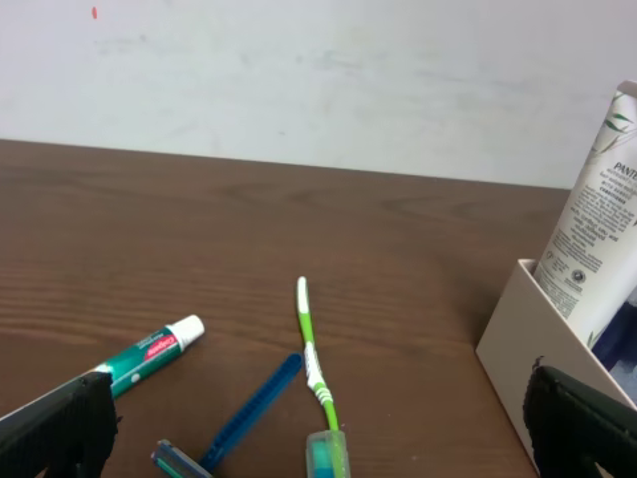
**Which is farther from the spot the photo was taken from, the white wall @ column 284, row 67 or the surface at column 530, row 325?**
the white wall @ column 284, row 67

**At what distance from the camera does the surface at column 365, row 279 appear? A rough figure will do.**
about 41 cm

**Tell me how far into the scene the surface at column 325, row 227 sits, measured from the camera. A rough figure will do.**
about 48 cm

**Camera distance of the surface at column 315, row 445? A rough figure will do.**
about 25 cm

**the depth at the surface at column 507, row 121? A rough figure will do.**
about 61 cm

**From where this photo was taken, how far away is the surface at column 110, row 86? A rough figure will do.**
about 54 cm

**In this picture, how far from the camera is the surface at column 470, row 210? A rough figure will do.**
about 57 cm

